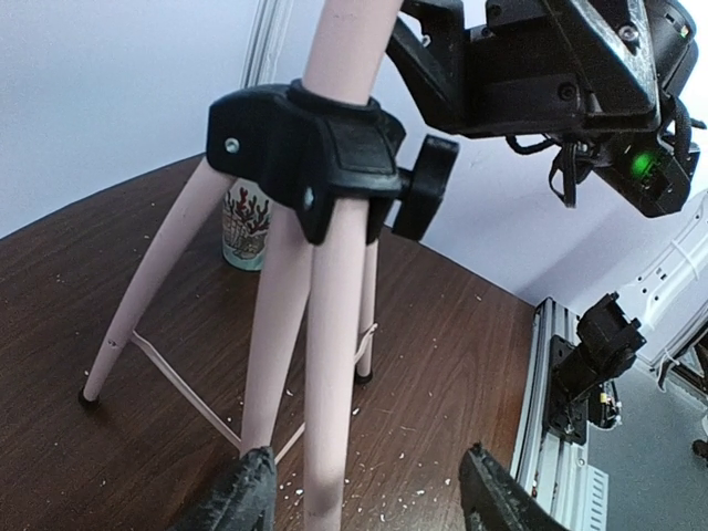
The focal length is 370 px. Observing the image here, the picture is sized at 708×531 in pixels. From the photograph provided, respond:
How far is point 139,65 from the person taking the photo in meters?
0.445

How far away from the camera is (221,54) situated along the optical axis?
0.584 m

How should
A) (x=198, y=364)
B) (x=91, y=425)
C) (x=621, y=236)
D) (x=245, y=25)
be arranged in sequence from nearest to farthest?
1. (x=91, y=425)
2. (x=198, y=364)
3. (x=621, y=236)
4. (x=245, y=25)

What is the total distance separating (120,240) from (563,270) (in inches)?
28.08

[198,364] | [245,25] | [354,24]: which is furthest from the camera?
[245,25]

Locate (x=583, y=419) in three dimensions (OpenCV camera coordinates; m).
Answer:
(0.294, 0.193, 0.415)

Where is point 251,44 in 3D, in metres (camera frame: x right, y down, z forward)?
(-0.228, -0.467, 0.629)

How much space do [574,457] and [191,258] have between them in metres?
0.547

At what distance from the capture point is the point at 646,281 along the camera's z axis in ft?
1.176

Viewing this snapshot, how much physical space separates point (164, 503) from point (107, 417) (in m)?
0.095

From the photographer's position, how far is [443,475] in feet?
1.059

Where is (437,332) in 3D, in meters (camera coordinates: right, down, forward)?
(0.097, 0.074, 0.483)

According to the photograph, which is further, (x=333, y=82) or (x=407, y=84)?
(x=407, y=84)

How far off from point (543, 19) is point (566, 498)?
1.443 ft

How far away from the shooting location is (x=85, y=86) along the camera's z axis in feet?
1.249

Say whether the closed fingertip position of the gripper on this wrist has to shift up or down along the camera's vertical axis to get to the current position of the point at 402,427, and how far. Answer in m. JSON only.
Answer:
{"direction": "down", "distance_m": 0.101}

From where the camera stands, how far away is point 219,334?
0.375 meters

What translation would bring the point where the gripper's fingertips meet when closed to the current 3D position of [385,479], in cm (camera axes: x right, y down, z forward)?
(1.8, 13.4, 21.2)

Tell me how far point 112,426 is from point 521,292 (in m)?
0.667

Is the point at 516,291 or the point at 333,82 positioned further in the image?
the point at 516,291

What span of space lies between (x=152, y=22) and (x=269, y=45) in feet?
0.892

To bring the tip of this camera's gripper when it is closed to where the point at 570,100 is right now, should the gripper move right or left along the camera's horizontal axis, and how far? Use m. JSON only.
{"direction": "right", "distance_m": 0.076}

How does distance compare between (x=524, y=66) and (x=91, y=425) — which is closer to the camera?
(x=524, y=66)

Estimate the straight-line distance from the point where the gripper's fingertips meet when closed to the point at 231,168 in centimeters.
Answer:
9.2

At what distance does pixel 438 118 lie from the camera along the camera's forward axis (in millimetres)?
145

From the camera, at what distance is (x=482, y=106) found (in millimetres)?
143

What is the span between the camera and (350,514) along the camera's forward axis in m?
0.270
